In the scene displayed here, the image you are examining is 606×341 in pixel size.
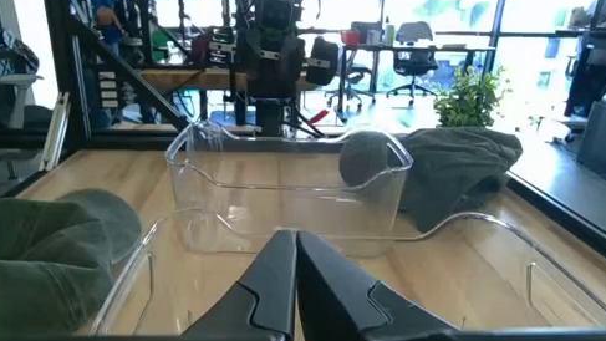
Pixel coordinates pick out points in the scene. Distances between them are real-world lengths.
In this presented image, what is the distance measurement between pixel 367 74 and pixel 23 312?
415.3cm

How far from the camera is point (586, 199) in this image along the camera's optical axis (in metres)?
2.79

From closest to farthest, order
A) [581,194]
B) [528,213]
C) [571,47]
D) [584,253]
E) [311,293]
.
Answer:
[311,293], [584,253], [528,213], [581,194], [571,47]

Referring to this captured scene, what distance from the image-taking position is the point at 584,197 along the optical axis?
2.83 m

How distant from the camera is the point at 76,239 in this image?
343 mm

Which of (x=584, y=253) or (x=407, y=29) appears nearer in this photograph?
(x=584, y=253)

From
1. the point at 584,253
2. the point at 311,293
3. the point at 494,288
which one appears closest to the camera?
the point at 311,293

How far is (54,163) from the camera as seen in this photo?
2.131 feet

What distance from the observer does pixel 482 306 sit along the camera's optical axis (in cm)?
38.6

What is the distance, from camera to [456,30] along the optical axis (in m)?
4.08

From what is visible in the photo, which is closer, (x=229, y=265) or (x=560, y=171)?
(x=229, y=265)

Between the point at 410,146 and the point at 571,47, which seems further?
the point at 571,47

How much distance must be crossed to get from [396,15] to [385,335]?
170.12 inches

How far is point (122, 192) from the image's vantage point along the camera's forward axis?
56.8cm

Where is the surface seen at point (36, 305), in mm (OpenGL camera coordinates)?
(-201, -102, -283)

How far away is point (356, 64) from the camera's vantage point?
415.5cm

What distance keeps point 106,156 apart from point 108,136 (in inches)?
3.29

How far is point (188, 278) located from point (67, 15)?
0.53 m

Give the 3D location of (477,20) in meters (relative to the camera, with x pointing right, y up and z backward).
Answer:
(1.641, 1.420, -4.062)

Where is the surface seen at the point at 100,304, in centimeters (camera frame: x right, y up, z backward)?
(-17.0, -11.2, -32.1)

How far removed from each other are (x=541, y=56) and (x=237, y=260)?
448.3 centimetres

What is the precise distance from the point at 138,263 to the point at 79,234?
0.240 feet

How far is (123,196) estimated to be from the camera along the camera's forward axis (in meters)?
0.56
